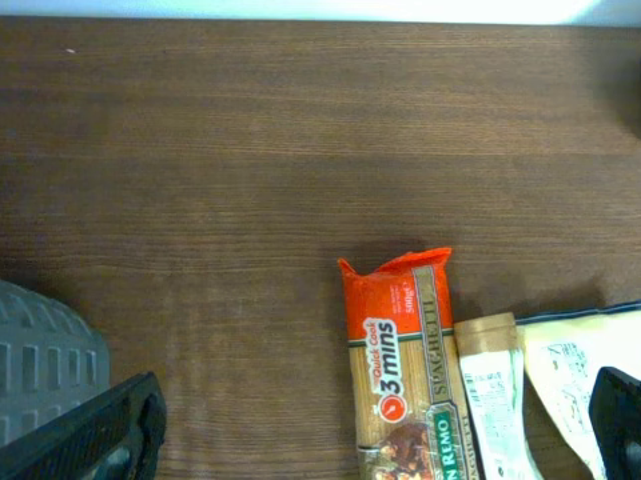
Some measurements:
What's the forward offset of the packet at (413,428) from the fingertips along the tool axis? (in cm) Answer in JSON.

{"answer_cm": 15.0}

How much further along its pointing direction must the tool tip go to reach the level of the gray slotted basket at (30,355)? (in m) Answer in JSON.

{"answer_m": 0.113}

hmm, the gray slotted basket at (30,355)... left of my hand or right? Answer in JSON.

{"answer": "left"}

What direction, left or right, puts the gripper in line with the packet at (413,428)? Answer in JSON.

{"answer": "right"}

